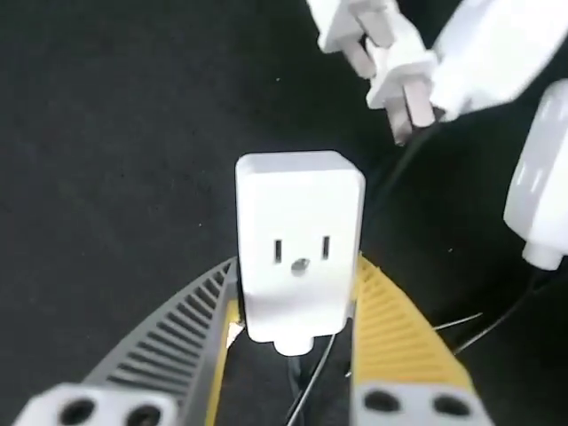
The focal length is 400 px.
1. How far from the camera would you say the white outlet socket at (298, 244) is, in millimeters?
The white outlet socket at (298, 244) has a depth from the camera of 114 millimeters.
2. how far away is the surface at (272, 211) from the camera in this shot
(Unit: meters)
The surface at (272, 211) is at a depth of 0.110 meters.
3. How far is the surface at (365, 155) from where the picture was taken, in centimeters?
Along the camera's viewing axis, the surface at (365, 155) is 17.2 centimeters out.
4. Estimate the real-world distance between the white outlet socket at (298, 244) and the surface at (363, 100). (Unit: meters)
The white outlet socket at (298, 244) and the surface at (363, 100) are 0.084 meters apart.
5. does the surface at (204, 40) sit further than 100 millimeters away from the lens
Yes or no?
yes
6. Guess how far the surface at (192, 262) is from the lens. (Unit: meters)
The distance from the camera to the surface at (192, 262) is 0.208 meters.
